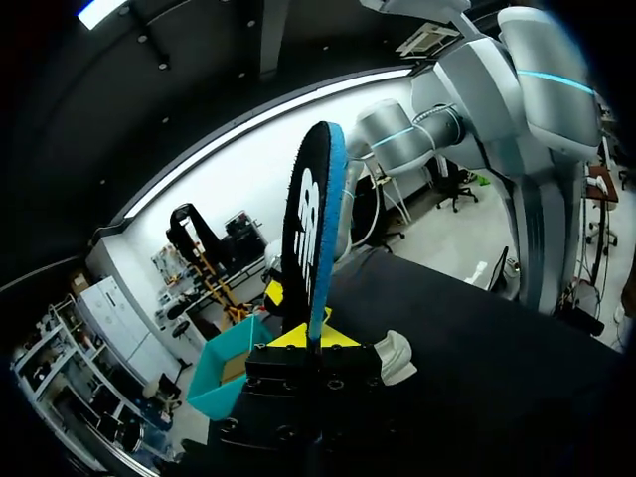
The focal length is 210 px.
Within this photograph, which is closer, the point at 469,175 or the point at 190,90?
the point at 190,90

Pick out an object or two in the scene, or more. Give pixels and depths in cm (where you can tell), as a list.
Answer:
- white shoe [396,353]: 37.9 cm
- insole [312,228]

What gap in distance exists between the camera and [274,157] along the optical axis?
305.4cm

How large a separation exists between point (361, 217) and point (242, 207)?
1.80 metres

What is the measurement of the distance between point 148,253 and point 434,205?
16.119ft

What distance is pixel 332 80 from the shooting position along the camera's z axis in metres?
2.62

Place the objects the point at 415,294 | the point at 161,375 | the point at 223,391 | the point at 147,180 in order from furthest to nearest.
the point at 147,180 > the point at 161,375 > the point at 415,294 > the point at 223,391

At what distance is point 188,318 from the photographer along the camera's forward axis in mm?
2438

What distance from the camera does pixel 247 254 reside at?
9.166ft

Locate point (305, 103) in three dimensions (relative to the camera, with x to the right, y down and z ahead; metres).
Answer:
(-0.182, -2.392, 3.020)

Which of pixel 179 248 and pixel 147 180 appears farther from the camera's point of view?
pixel 147 180

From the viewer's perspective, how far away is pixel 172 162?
2.34 m

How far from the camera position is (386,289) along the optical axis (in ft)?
2.42

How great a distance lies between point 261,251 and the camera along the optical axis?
2.83m

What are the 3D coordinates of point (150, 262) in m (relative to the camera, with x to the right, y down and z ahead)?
(-2.886, 0.334, 2.815)

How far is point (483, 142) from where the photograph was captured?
391mm

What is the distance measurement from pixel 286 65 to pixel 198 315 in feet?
14.63

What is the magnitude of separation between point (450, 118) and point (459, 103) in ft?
0.26
